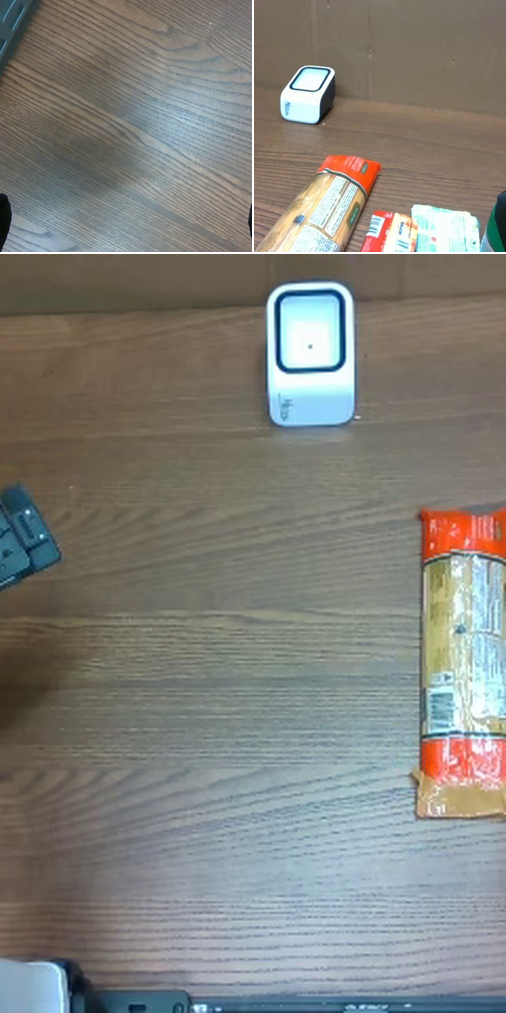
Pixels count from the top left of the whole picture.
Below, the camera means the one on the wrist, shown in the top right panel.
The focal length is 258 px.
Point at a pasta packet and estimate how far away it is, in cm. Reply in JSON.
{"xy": [324, 212], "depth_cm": 27.8}
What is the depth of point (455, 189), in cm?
36.8
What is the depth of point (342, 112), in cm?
58.7
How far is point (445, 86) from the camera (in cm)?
59.3
